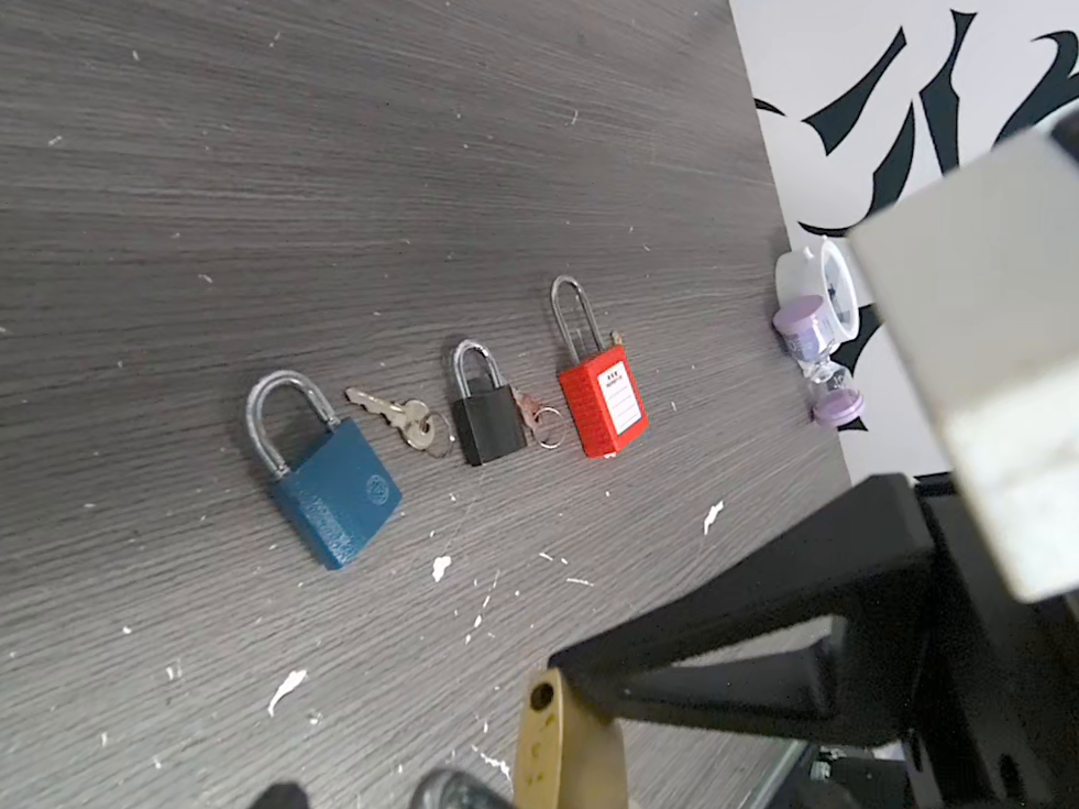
[request] Which horizontal direction in the frame leads the brass padlock seen at <570, 742> to the blue padlock seen at <336, 494>?
[reply] Left.
[request] Robot gripper fingers open to 2.9 in: is the blue padlock seen at <336, 494> narrow enough to fit between them? Answer yes or no.
[reply] Yes.
[request] depth check: moving the black padlock seen at <490, 421> to the brass padlock seen at <570, 742>, does it go closer to the camera or farther from it?
[reply] Closer.
